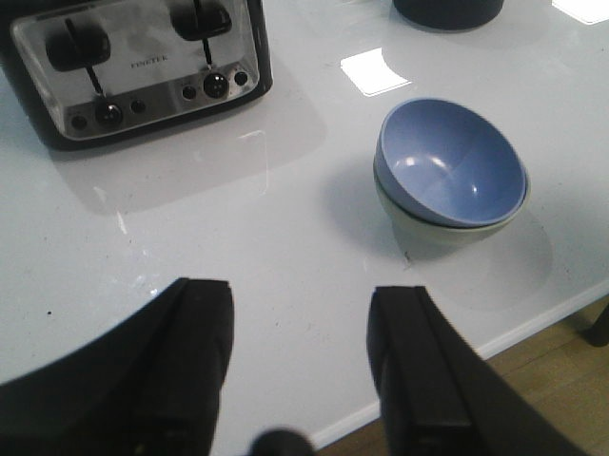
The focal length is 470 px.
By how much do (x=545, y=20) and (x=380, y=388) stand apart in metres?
0.717

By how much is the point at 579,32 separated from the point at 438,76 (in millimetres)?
227

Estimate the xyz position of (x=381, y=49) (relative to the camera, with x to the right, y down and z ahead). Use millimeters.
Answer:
(102, -212, 632)

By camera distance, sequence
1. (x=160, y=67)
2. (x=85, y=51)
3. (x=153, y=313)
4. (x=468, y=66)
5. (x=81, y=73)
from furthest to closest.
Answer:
(x=468, y=66), (x=160, y=67), (x=81, y=73), (x=85, y=51), (x=153, y=313)

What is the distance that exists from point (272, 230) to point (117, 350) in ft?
1.193

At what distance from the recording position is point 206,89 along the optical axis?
0.509m

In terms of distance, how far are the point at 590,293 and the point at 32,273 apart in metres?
0.485

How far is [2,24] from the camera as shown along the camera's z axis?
392 mm

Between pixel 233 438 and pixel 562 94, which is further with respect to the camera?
pixel 562 94

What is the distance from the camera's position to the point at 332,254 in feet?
1.401

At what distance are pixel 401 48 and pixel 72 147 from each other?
425 millimetres

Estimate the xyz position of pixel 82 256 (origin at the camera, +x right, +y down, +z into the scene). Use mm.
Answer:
(-205, 45, 432)

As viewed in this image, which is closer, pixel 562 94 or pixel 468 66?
pixel 562 94

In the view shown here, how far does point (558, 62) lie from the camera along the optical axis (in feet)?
1.976

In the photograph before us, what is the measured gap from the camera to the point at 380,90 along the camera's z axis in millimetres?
576

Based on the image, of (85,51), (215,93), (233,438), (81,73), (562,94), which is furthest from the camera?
(562,94)

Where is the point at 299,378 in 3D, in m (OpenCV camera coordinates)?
(-0.005, 0.131, 0.357)

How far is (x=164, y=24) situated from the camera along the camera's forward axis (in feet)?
1.467

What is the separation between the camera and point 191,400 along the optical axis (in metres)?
0.078

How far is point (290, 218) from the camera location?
1.491ft

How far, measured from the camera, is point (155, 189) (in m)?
0.483

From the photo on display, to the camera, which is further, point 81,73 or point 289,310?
point 81,73
